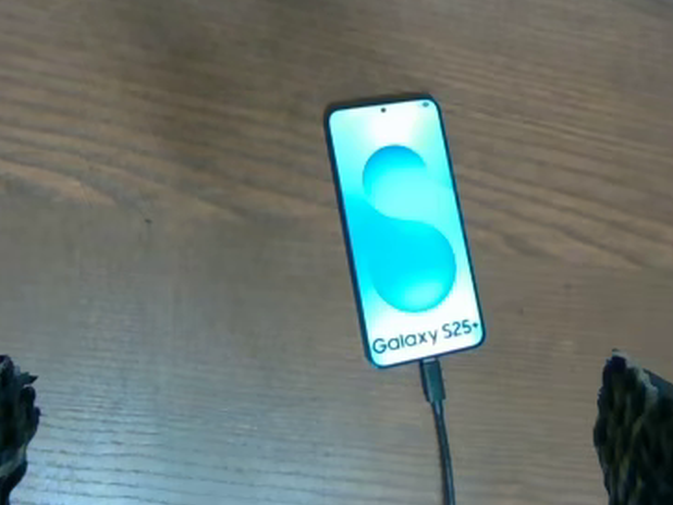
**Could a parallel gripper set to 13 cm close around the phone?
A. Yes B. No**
A.

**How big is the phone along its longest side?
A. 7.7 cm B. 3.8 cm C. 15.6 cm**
C.

